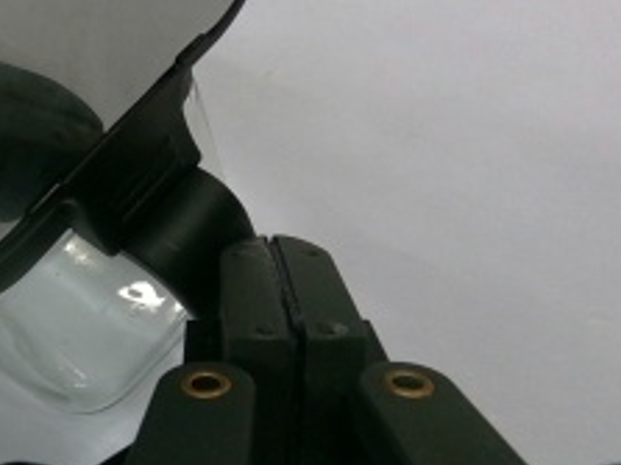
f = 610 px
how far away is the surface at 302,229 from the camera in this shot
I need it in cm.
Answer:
17.8 cm
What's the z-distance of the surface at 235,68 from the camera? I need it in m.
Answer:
0.218 m
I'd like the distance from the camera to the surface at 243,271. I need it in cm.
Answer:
8.4 cm
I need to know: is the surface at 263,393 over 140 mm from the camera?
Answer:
nope
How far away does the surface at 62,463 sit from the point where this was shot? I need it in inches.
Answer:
5.7 in
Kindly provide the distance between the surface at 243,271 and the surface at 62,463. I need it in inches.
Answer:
3.8 in
